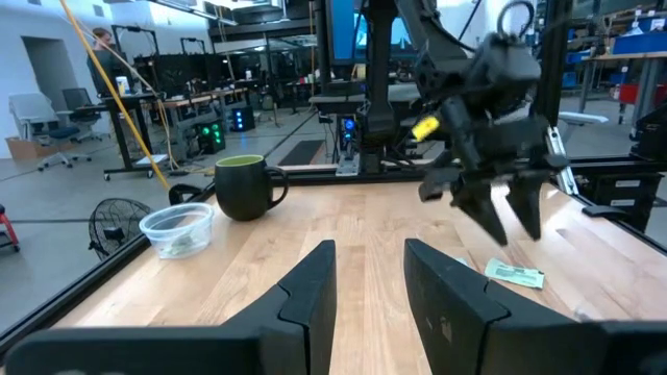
Range to the surface at (275, 305)?
a: 0.161 meters
b: 0.041 meters
c: 0.064 meters
d: 0.102 meters
c
Camera distance of the surface at (570, 243)?
a: 0.458 meters
b: 0.324 meters
a
please estimate depth for the surface at (162, 156)
a: 7.892 meters
b: 3.864 meters
b
